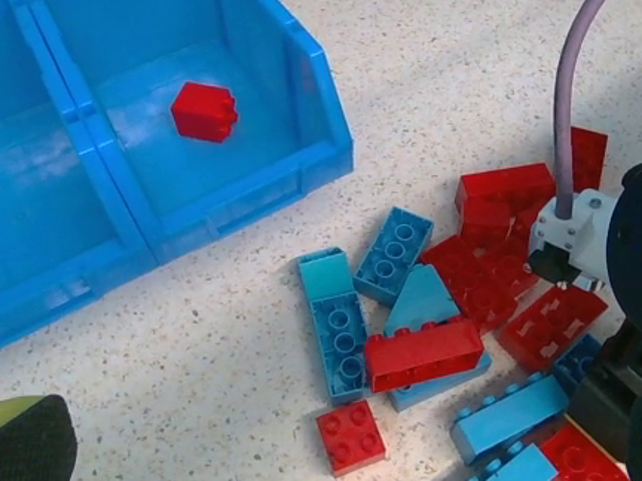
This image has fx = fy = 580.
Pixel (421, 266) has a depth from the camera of 375 millimeters.
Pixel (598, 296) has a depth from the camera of 386 millimeters.
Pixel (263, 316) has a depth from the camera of 394 millimeters.
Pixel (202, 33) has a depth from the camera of 535 millimeters.
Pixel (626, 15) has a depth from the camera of 540 millimeters.
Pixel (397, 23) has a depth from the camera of 551 millimeters.
